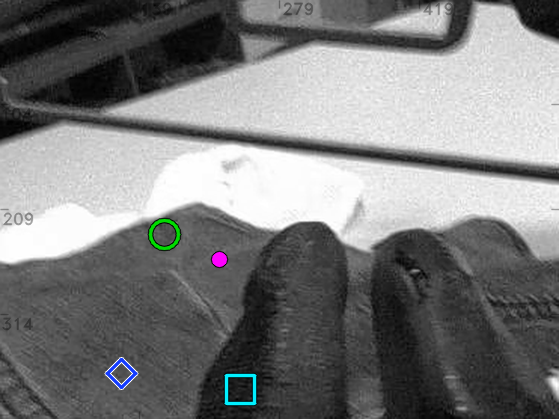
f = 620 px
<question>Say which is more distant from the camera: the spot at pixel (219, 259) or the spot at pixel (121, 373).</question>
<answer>spot at pixel (219, 259)</answer>
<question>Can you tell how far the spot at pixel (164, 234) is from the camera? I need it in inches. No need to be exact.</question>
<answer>13</answer>
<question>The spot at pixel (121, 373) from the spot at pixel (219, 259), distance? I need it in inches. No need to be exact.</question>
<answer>5</answer>
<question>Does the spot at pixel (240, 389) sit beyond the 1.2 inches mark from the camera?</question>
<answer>yes</answer>
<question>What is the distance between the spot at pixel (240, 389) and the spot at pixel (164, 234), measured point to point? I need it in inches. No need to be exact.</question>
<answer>11</answer>
